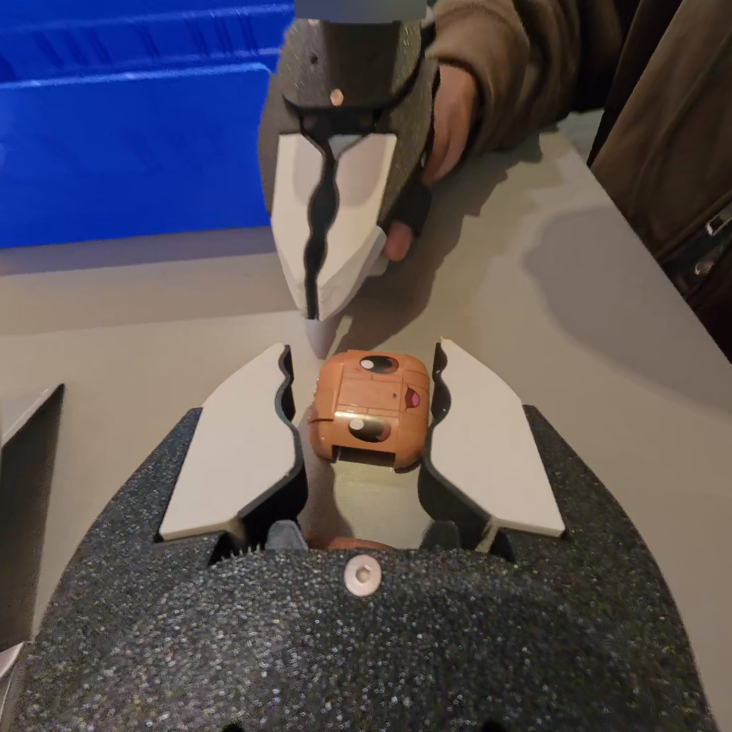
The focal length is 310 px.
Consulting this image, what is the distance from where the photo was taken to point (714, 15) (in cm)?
16.5

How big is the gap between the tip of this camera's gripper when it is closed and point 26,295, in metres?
0.27

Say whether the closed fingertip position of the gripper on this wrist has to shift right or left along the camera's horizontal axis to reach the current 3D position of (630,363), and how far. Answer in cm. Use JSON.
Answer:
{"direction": "right", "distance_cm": 16.0}

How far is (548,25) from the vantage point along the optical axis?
0.22 m

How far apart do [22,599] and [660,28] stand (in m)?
0.50

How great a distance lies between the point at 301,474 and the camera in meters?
0.07

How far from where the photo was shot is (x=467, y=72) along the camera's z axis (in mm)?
190

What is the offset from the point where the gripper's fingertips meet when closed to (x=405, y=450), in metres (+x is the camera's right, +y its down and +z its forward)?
(0.020, 0.051, 0.004)

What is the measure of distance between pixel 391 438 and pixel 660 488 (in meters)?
0.14

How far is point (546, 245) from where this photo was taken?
0.770ft

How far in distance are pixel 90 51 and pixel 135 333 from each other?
0.991 ft

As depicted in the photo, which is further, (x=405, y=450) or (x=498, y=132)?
(x=498, y=132)

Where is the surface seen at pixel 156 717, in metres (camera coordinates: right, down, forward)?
(-0.025, 0.042, 0.037)

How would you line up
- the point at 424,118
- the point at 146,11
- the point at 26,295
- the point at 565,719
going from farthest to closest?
the point at 146,11
the point at 26,295
the point at 424,118
the point at 565,719

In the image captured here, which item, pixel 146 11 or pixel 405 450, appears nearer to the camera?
pixel 405 450

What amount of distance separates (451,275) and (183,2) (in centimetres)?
34.0

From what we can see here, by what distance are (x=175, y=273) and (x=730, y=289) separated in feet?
1.20

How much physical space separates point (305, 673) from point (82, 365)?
0.24 meters

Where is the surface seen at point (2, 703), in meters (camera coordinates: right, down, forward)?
(-0.135, 0.126, 0.114)

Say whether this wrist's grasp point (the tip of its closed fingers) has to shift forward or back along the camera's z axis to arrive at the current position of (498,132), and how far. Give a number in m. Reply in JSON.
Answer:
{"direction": "forward", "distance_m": 0.099}

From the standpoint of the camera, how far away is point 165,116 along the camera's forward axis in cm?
17.7

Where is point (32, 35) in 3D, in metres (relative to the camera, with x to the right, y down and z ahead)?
(-0.300, -0.297, 0.276)

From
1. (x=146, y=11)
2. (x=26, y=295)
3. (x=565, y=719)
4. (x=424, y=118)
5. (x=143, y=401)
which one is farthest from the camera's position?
(x=146, y=11)

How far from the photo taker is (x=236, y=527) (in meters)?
0.06

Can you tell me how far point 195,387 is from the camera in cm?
18.8

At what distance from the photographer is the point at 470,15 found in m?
0.20

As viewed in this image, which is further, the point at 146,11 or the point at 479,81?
the point at 146,11
